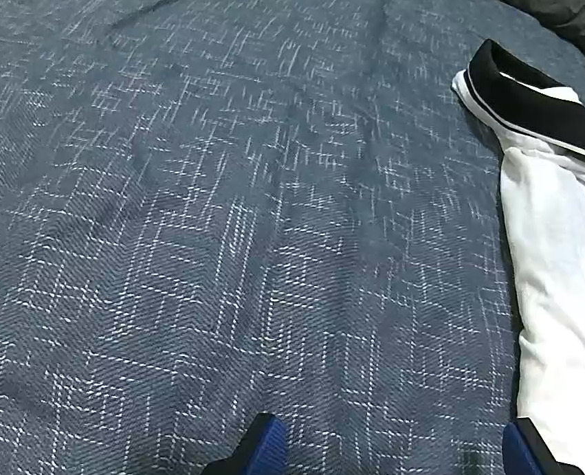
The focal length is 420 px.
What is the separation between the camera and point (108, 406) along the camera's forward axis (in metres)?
0.116

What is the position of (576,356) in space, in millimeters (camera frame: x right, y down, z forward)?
(127, 51, 156)

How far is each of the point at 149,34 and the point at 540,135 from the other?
270 millimetres

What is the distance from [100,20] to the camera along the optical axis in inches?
10.04

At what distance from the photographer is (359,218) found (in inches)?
7.56

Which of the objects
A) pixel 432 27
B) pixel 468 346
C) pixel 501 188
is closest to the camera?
pixel 468 346

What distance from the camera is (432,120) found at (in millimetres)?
273

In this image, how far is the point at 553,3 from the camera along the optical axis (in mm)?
627

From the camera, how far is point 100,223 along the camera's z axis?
0.156 m

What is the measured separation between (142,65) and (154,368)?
0.596 feet

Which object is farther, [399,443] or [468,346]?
[468,346]

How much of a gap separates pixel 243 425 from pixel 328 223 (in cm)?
9.5

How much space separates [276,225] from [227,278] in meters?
0.034

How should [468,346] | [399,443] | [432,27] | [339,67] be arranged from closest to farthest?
1. [399,443]
2. [468,346]
3. [339,67]
4. [432,27]

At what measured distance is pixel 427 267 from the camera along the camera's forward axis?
185 mm

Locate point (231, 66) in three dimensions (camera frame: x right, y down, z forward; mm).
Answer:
(-42, -107, 250)

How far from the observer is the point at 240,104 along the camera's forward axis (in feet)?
0.740

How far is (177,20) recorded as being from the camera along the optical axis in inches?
10.85

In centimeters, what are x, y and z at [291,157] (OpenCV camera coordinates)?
(-0.2, -3.9, 20.7)

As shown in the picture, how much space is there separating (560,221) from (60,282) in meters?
0.241

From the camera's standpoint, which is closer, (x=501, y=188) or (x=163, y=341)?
(x=163, y=341)

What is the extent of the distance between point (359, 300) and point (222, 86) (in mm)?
148

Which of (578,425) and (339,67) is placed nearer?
(578,425)
